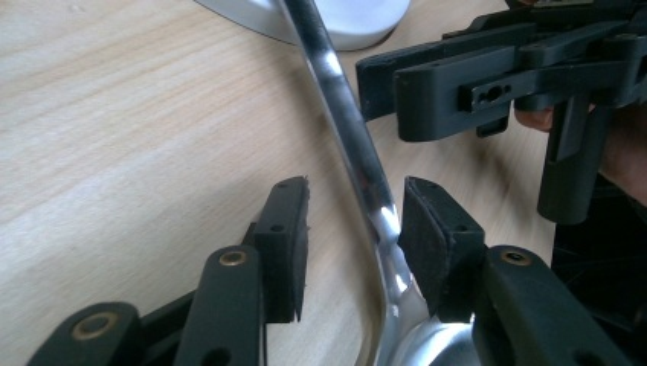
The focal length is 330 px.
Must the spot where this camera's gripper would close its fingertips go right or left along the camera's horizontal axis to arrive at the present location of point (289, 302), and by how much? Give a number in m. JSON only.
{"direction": "left", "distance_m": 0.017}

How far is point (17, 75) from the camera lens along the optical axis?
7.9 centimetres

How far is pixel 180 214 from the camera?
0.090 meters

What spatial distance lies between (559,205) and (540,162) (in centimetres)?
11.4

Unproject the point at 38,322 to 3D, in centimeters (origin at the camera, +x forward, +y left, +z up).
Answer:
(6.7, 5.8, -2.9)

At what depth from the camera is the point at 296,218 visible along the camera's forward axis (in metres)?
0.073

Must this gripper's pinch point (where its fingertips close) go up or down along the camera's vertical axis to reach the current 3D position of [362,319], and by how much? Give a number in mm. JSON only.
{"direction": "down", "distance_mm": 41}

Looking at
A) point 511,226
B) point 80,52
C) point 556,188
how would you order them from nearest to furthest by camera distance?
point 80,52
point 556,188
point 511,226

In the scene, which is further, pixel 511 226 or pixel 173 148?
pixel 511 226

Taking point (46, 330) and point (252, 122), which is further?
point (252, 122)

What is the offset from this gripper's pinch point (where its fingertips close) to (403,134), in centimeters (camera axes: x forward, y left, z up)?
(0.0, -1.7, 2.3)

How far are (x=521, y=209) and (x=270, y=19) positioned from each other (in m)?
0.195

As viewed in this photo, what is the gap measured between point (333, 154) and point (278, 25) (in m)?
0.055

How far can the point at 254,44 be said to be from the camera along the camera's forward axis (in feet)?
0.414

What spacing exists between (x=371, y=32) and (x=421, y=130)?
0.245ft

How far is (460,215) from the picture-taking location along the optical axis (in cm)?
7.5

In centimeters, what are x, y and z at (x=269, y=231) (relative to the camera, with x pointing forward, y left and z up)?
(6.7, 1.1, -1.0)

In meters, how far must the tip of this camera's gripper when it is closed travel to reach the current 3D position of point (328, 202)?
0.013

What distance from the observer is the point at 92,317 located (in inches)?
2.04

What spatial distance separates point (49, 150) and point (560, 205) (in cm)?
21.6

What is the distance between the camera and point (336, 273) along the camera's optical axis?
0.114m

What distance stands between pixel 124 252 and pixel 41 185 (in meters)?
0.023

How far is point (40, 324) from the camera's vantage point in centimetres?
6.7

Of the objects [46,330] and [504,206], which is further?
[504,206]

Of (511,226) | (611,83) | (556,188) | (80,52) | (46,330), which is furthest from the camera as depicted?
(511,226)

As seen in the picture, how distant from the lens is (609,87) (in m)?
0.113

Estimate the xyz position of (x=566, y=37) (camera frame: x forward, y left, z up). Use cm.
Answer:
(11.6, -8.7, 5.1)
